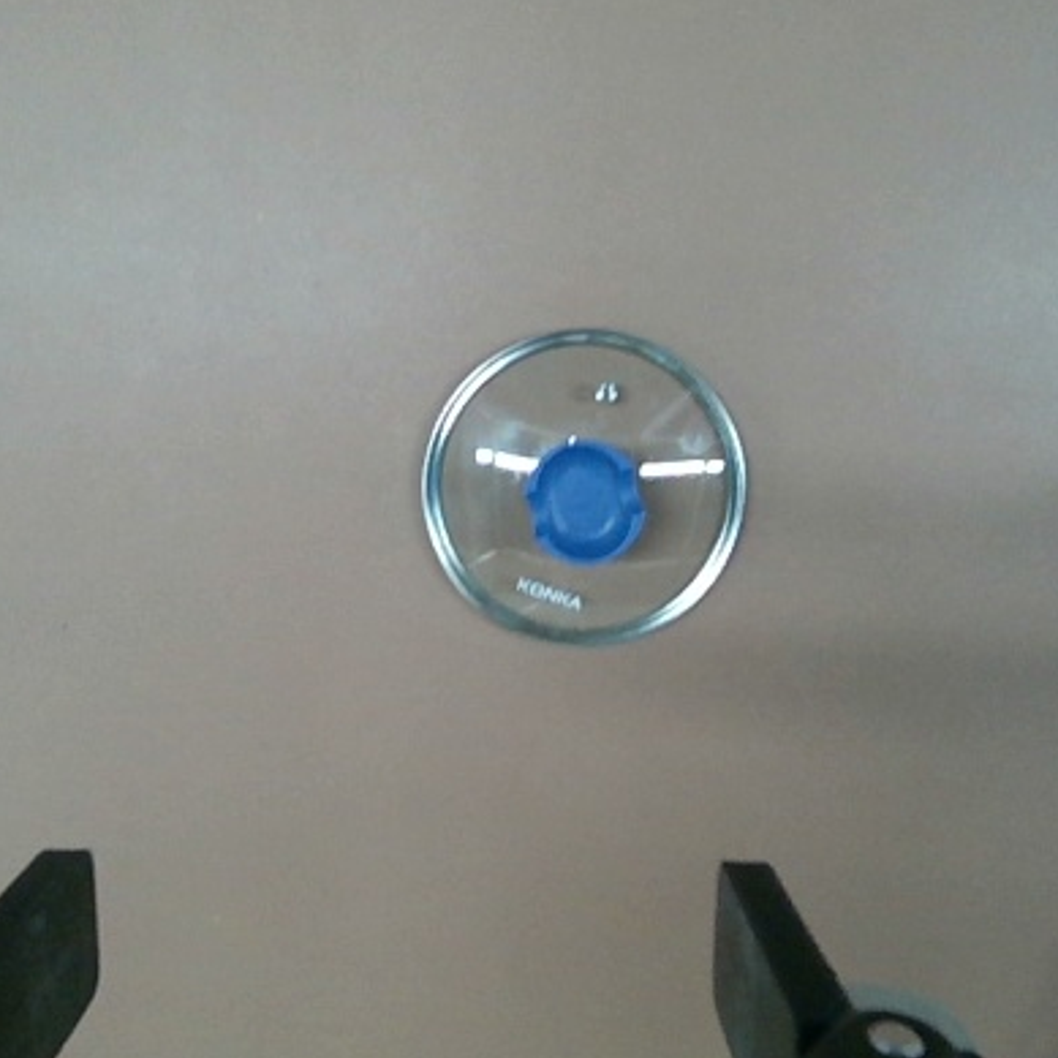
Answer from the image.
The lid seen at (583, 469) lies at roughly 51.9cm from the camera.
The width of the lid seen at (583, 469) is 17.3cm.
